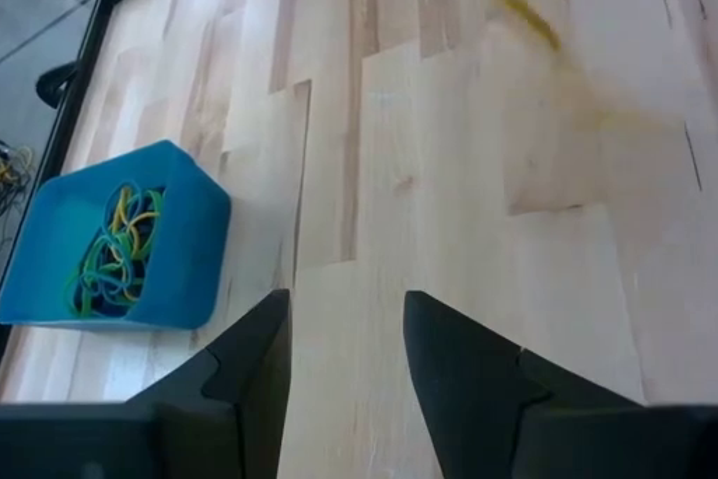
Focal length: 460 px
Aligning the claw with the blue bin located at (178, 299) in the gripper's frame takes 9.5 cm left and 8.7 cm down.
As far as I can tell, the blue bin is 29.6 cm from the camera.
